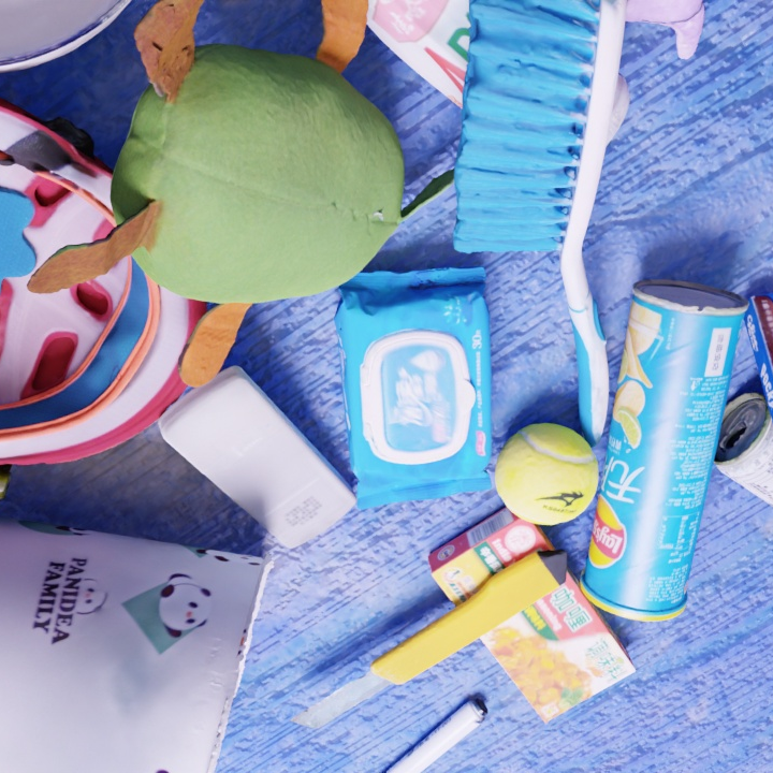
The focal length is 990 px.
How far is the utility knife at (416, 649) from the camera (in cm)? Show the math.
Opposite edges: (300, 724), (566, 555)
Actual size parallel to the image plane ≈ 21.1 cm
Size in pixels = √((566 - 300)² + (724 - 555)²) = 315 px
Depth = focal length · actual size / size in pixels = 990 · 21.1 / 315 = 66.3 cm
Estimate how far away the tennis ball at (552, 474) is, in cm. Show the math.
Opposite edges: (494, 473), (598, 473)
Actual size parallel to the image plane ≈ 6.7 cm
Size in pixels = 598 - 494 = 104 px
Depth = focal length · actual size / size in pixels = 990 · 6.7 / 104 = 63.8 cm
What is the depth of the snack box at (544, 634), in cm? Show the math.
Opposite edges: (469, 528), (588, 699)
Actual size parallel to the image plane ≈ 14.5 cm
Size in pixels = √((588 - 469)² + (699 - 528)²) = 208 px
Depth = focal length · actual size / size in pixels = 990 · 14.5 / 208 = 69.0 cm
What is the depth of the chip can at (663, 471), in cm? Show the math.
Opposite edges: (693, 283), (622, 617)
Actual size parallel to the image plane ≈ 21.9 cm
Size in pixels = √((693 - 622)² + (617 - 283)²) = 341 px
Depth = focal length · actual size / size in pixels = 990 · 21.9 / 341 = 63.6 cm
